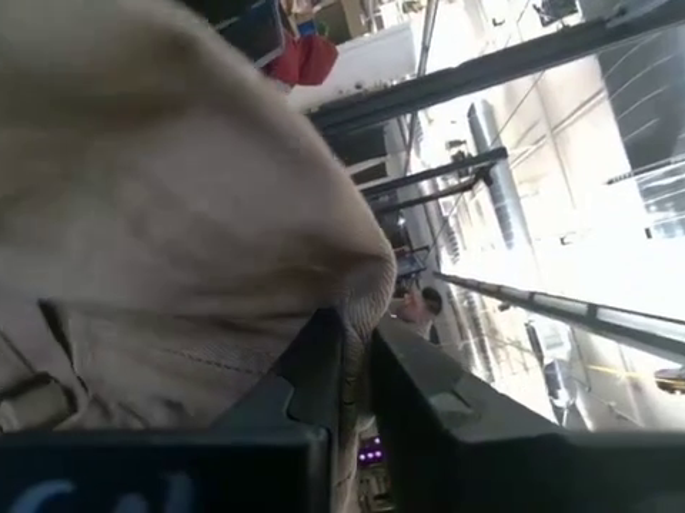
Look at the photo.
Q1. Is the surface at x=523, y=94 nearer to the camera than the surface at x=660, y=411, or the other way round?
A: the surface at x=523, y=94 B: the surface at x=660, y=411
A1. B

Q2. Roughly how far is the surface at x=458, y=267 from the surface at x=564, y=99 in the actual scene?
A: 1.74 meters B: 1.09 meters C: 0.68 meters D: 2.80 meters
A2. A

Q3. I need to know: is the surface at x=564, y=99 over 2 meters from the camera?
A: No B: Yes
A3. B

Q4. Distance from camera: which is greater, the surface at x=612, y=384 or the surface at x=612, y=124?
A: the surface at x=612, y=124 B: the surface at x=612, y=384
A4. B

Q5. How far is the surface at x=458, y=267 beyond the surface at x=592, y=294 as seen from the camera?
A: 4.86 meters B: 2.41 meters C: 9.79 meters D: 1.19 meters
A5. D

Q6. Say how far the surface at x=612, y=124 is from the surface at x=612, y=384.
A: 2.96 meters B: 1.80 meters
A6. B

